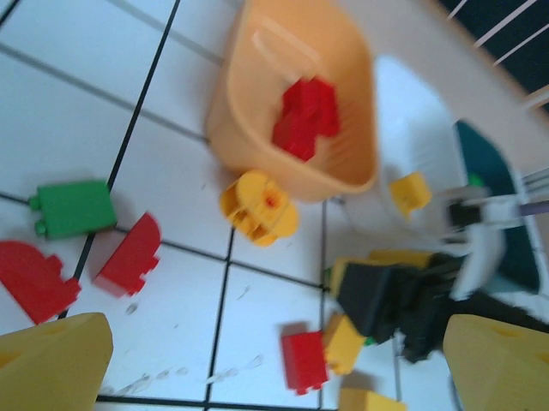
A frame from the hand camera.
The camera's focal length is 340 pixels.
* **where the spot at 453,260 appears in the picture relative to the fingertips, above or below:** above
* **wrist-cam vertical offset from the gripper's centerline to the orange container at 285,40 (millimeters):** up by 72
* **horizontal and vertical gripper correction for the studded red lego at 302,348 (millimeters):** right by 21, down by 144
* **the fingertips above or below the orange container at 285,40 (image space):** below
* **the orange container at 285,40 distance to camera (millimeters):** 408
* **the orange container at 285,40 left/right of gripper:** right
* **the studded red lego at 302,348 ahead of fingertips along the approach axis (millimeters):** 119
